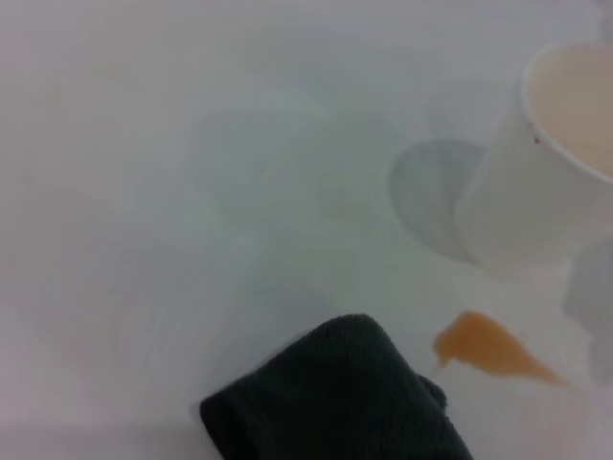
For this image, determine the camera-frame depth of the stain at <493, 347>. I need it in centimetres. Looks like 23.8 cm.
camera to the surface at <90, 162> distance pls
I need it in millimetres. About 244 mm.
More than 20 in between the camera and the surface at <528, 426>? No
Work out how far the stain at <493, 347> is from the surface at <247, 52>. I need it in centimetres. About 18.3 cm.
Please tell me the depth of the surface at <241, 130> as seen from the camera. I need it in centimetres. Estimated at 27.0 cm.
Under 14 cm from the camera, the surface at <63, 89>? No
